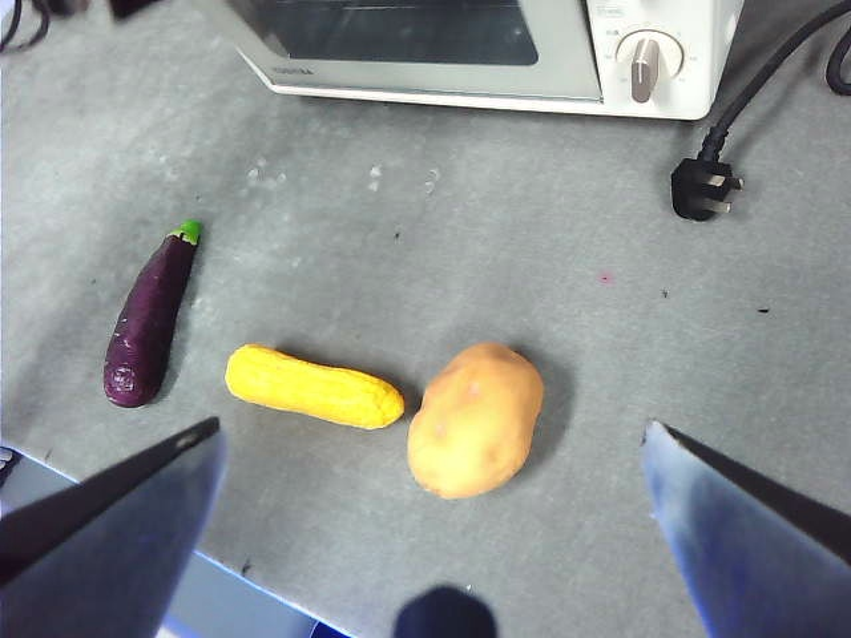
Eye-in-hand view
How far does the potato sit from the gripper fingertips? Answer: 18.0 cm
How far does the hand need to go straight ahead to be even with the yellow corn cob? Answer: 23.6 cm
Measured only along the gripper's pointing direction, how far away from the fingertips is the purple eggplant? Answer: 29.8 cm
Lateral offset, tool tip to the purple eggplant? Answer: left: 22.1 cm
